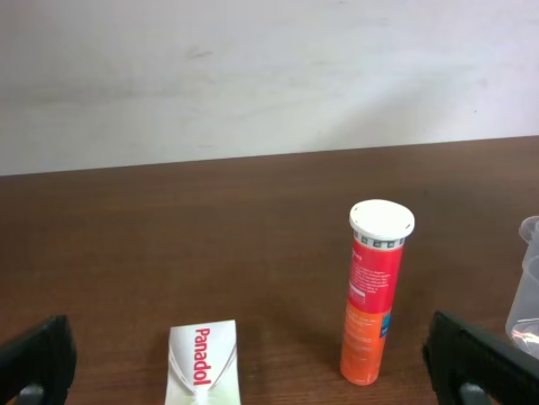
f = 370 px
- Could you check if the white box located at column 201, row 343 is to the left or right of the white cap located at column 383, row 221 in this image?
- Left.
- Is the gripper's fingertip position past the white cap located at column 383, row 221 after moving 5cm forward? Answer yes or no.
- No.
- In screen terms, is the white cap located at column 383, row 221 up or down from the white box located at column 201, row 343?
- Up.
